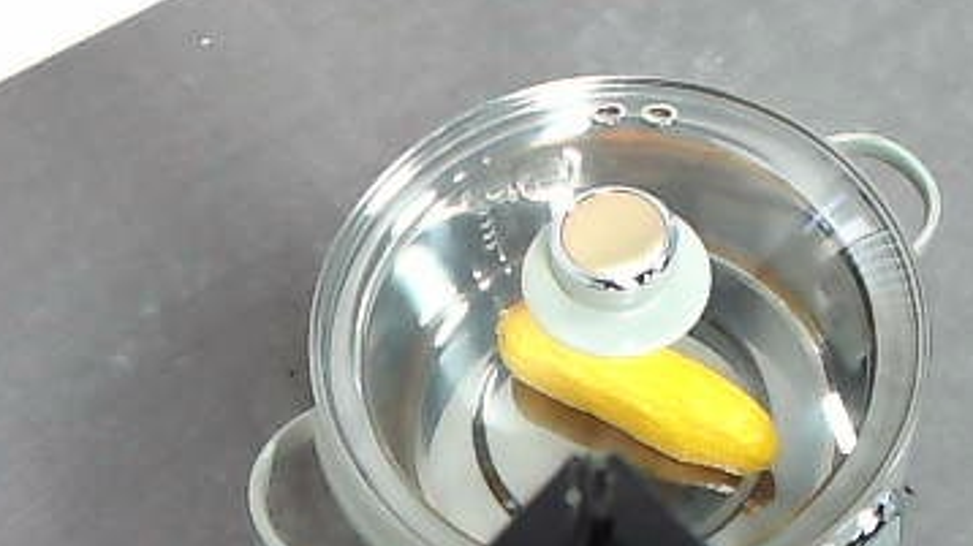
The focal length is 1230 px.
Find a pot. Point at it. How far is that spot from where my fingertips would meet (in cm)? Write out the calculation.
Where the fingertips would meet: at (593, 498), depth ≈ 13.3 cm
Pot: at (425, 438), depth ≈ 52.8 cm
Forward = object depth − fingertip depth = 52.8 − 13.3 = 39.5 cm
Right of the fingertips ≈ -7.2 cm
Down from the fingertips ≈ 5.5 cm
Total distance = √(forward² + right² + down²) = √(39.5² + (-7.2)² + 5.5²) = 40.5 cm
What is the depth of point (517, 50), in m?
0.76
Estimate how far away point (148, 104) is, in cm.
74.7
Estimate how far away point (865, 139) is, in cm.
55.3
